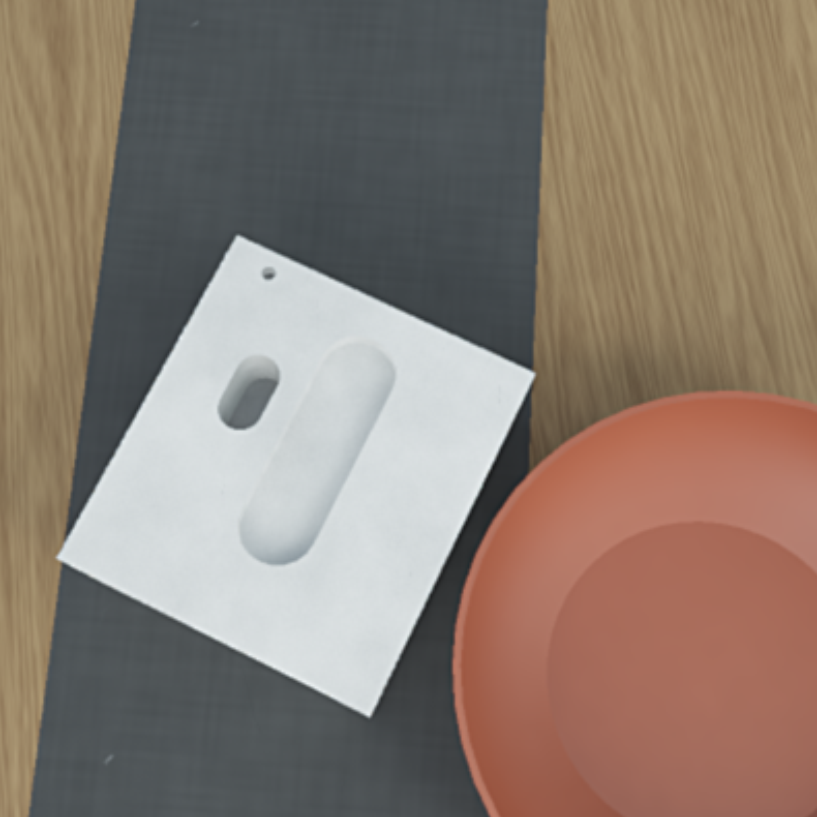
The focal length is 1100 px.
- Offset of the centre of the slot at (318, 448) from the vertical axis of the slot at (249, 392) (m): 0.04
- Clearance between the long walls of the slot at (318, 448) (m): 0.03
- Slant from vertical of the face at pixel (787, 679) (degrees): 90
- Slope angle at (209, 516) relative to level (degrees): 0
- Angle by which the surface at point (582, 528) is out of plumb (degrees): 54
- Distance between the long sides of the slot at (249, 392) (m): 0.02
